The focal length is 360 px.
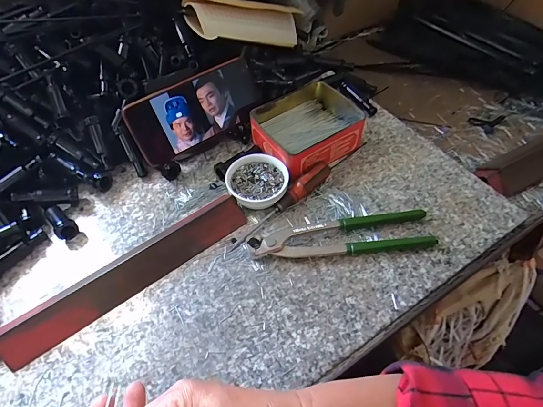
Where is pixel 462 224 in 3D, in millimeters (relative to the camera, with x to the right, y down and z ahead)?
(214, 23, 403)

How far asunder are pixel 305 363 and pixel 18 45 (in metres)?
0.497

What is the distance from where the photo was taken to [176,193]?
0.441m

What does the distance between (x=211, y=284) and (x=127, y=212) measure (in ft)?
0.481

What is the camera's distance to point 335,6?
61.4 cm

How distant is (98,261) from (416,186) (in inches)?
15.05

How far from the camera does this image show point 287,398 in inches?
9.31

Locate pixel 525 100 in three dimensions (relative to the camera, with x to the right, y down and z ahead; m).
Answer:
(0.402, -0.163, 0.569)

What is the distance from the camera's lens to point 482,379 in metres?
0.270

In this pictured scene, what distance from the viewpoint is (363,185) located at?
1.446ft

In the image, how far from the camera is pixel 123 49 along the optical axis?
472 mm

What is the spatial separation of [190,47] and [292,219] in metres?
0.287

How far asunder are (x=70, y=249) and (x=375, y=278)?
33.7 centimetres

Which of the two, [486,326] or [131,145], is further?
[486,326]

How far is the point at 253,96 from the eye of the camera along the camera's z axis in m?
0.476

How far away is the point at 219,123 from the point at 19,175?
0.801 ft

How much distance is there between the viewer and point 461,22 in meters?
0.650

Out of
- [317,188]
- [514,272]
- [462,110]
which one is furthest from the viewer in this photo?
[514,272]

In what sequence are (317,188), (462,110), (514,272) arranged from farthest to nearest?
(514,272) → (462,110) → (317,188)

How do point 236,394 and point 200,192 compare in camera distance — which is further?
point 200,192

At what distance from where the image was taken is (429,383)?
0.846ft

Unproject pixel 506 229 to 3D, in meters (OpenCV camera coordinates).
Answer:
(0.258, 0.029, 0.396)

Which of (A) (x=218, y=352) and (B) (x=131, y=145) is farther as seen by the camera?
(B) (x=131, y=145)
